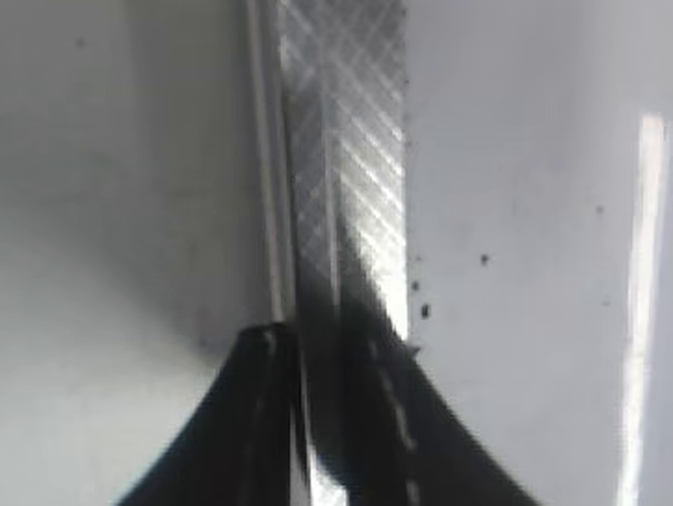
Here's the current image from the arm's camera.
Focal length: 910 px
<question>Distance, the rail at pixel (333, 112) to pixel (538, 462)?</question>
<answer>Approx. 0.068m.</answer>
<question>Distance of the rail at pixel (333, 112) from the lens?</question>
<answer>Approx. 0.105m.</answer>
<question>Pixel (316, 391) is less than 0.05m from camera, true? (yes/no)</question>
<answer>No.</answer>
